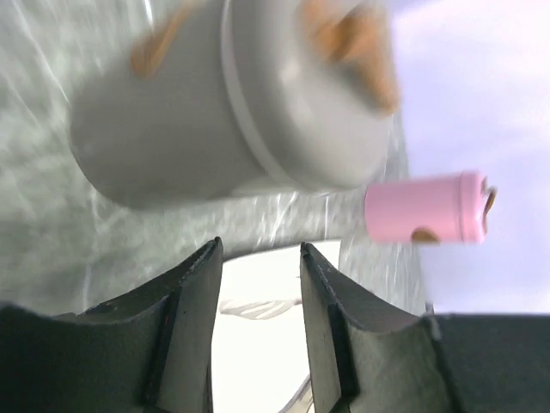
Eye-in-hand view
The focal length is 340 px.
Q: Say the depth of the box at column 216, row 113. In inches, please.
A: 5.2 inches
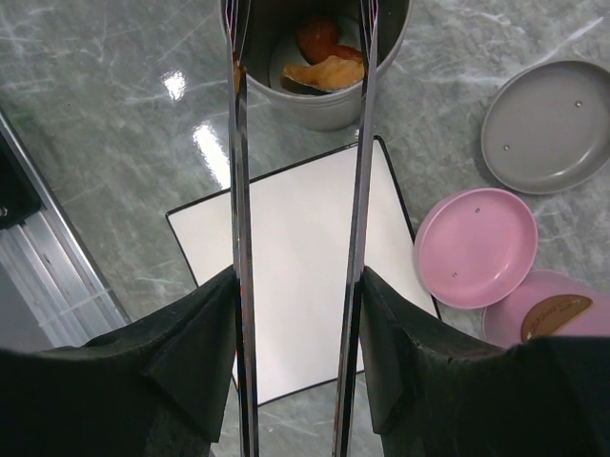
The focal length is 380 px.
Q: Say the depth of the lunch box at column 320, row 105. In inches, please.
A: 8.6 inches
